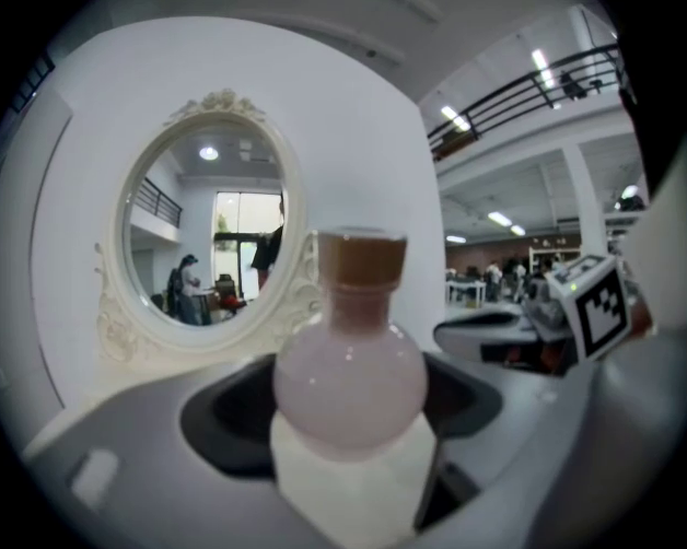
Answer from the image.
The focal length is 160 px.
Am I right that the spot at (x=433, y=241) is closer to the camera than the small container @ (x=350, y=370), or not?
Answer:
No
